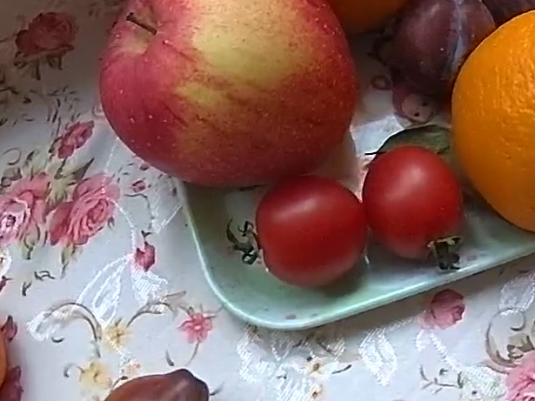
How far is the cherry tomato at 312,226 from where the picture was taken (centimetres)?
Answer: About 18.7 centimetres
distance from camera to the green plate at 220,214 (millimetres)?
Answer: About 220 millimetres
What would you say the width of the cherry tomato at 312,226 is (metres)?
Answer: About 0.033 metres
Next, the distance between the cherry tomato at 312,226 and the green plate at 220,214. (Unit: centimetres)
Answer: About 4.3 centimetres
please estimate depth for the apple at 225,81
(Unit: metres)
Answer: About 0.159 metres
